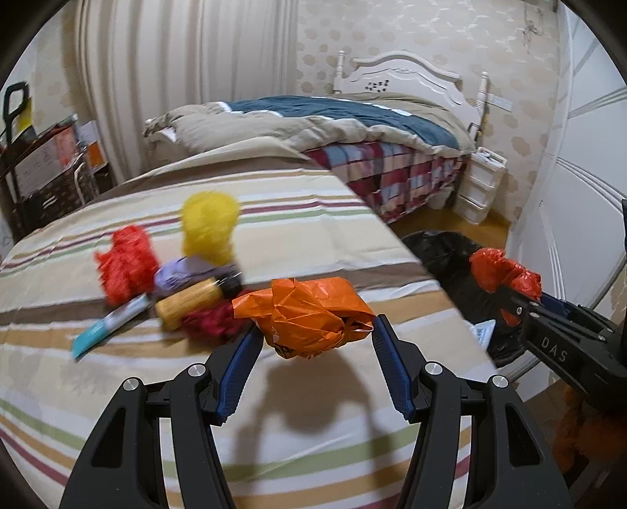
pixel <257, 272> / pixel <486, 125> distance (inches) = 86.1
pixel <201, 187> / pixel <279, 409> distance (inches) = 12.8
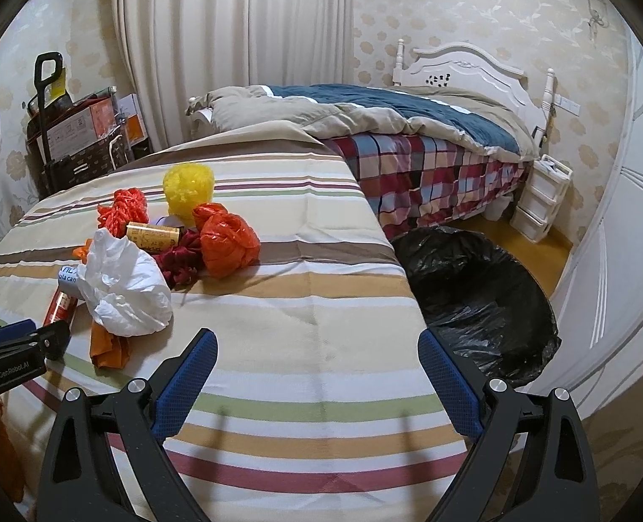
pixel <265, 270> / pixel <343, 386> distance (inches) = 4.2
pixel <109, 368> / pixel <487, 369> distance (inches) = 16.8
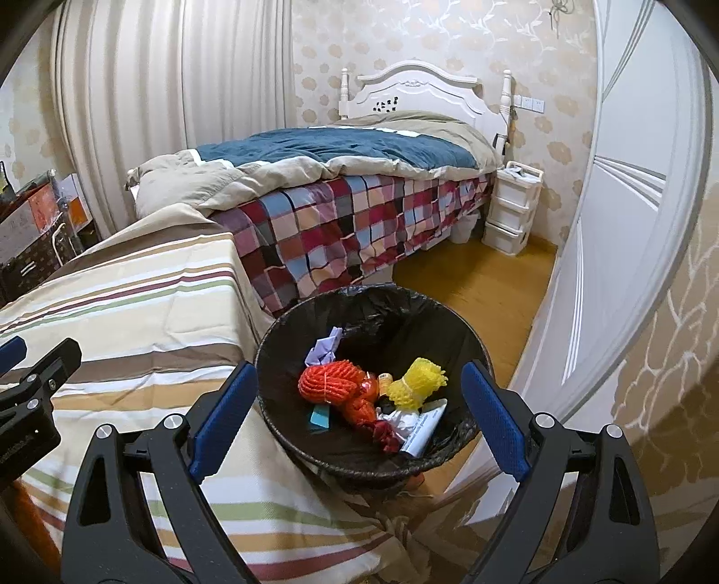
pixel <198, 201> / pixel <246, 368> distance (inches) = 19.6
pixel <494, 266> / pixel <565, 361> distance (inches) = 52.7
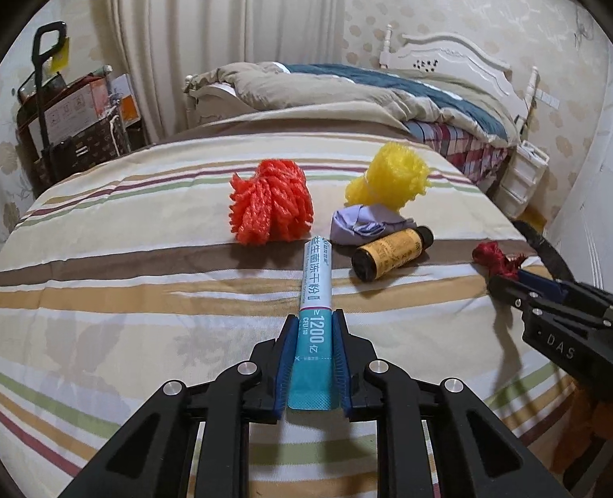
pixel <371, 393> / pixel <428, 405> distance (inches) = 0.8
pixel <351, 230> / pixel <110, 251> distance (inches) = 8.2
